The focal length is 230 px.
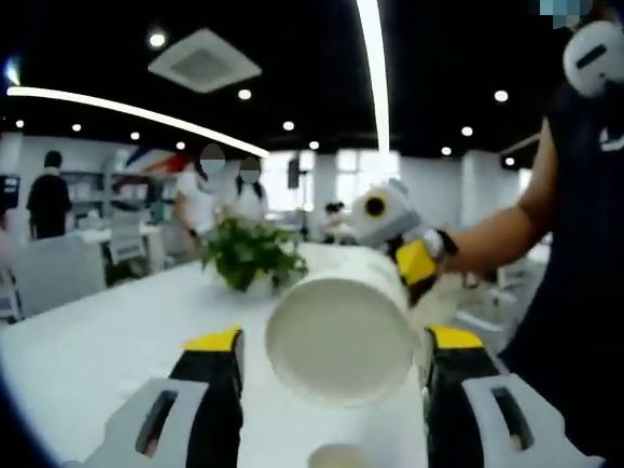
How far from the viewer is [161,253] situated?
2414 millimetres

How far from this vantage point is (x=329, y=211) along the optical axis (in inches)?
153.13

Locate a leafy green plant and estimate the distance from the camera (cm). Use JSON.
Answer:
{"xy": [249, 253], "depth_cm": 72.4}

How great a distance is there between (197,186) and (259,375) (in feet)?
4.883

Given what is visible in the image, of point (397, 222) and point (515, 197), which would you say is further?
point (515, 197)

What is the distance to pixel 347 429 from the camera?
29.0 cm

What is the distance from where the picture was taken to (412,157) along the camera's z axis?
528.2cm

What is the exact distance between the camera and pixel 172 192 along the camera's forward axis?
16.907 ft

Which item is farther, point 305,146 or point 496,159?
point 305,146

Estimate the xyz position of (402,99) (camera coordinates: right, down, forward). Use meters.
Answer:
(1.522, -2.319, 3.248)

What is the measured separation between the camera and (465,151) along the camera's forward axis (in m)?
4.553

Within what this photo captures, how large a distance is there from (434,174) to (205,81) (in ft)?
17.580

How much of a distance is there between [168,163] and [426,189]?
22.251 ft

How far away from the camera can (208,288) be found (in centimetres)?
91.9

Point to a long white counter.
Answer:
(87, 346)

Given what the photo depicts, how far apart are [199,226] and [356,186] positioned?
4.925 m

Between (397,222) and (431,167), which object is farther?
(431,167)

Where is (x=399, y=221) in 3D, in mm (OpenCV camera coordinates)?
(96, -14, 240)

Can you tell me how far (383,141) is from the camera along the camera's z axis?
175.03 inches
